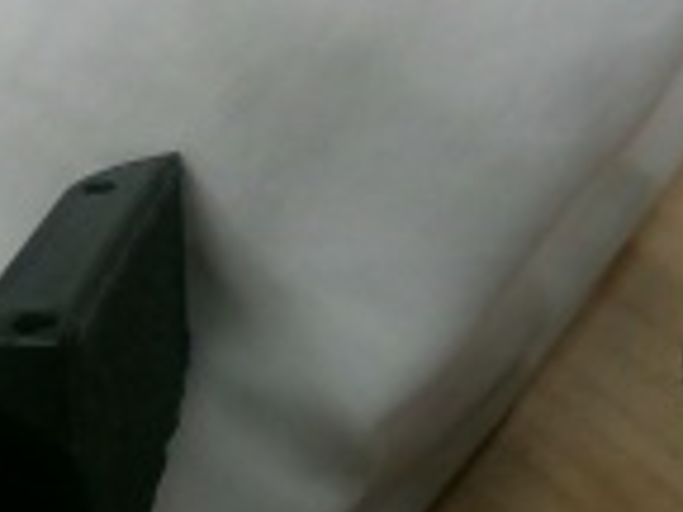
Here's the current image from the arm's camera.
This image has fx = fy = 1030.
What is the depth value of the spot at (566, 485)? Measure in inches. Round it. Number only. 5
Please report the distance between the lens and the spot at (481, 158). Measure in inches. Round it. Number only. 4
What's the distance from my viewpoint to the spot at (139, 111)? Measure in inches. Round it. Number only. 5
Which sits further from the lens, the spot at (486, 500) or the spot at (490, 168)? spot at (486, 500)
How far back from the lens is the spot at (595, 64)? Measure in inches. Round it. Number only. 4
